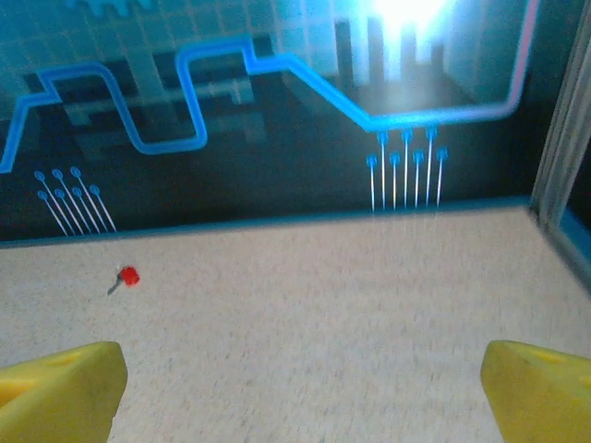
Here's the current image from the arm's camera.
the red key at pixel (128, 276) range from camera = 57.2 cm.
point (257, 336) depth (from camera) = 45.0 cm.
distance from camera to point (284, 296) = 49.7 cm.
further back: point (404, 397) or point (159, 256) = Point (159, 256).
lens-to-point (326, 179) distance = 61.9 cm.
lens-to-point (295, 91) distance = 53.7 cm.
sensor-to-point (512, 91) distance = 51.0 cm.
